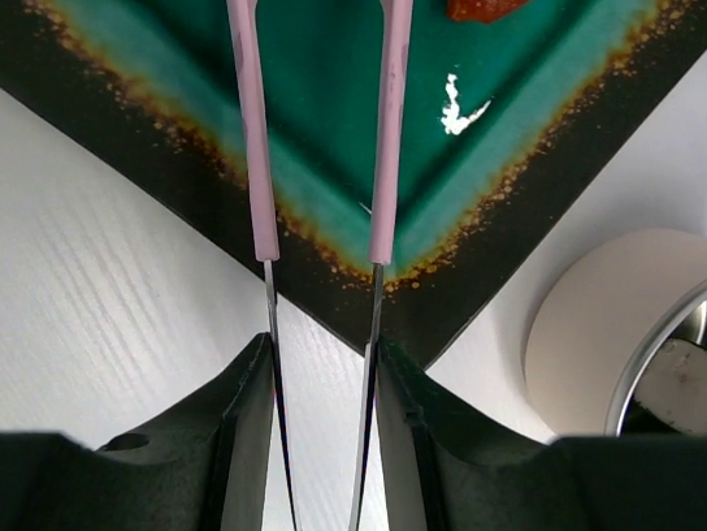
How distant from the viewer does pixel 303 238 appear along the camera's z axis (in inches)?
6.99

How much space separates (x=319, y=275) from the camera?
180 mm

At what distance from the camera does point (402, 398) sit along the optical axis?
0.323 ft

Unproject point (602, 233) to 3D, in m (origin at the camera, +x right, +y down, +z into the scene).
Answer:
(0.114, -0.014, 0.235)

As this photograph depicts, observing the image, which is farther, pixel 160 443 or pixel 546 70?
pixel 546 70

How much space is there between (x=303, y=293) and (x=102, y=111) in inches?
3.32

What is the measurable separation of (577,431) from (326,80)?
0.169 metres

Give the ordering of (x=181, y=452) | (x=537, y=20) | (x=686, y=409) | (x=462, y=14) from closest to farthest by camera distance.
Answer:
(x=181, y=452)
(x=462, y=14)
(x=537, y=20)
(x=686, y=409)

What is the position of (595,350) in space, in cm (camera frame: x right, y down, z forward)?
(9.3, 3.3, 19.6)

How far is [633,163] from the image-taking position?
0.230m

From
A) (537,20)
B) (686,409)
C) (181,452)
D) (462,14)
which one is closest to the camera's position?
(181,452)

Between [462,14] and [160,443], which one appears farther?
[462,14]

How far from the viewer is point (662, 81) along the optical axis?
7.59 inches

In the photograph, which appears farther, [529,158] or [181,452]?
[529,158]

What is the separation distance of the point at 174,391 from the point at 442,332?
11.0 centimetres

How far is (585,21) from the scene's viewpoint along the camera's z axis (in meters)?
0.192

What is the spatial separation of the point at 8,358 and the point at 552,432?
250mm

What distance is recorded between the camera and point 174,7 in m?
0.156

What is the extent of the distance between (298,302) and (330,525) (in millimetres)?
131

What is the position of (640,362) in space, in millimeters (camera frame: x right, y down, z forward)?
(100, 34, 178)

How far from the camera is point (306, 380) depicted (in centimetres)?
21.5

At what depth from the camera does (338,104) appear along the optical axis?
17.9 centimetres

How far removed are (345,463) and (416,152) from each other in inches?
5.63
